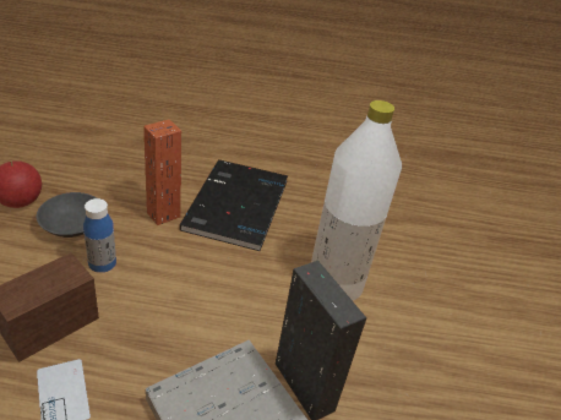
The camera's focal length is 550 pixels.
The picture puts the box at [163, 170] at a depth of 85.3 centimetres.
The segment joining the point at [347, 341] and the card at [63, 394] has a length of 35.4 centimetres.
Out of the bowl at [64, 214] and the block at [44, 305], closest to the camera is the block.
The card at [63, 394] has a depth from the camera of 66.3 centimetres.
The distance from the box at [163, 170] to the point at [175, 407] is 36.4 centimetres.
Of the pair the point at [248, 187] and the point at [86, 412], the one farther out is the point at [248, 187].
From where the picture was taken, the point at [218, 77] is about 136.2 centimetres away.
